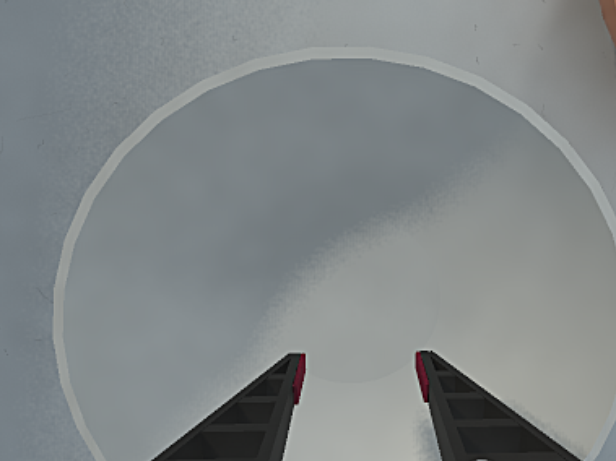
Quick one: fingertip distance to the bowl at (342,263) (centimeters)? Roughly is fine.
5cm
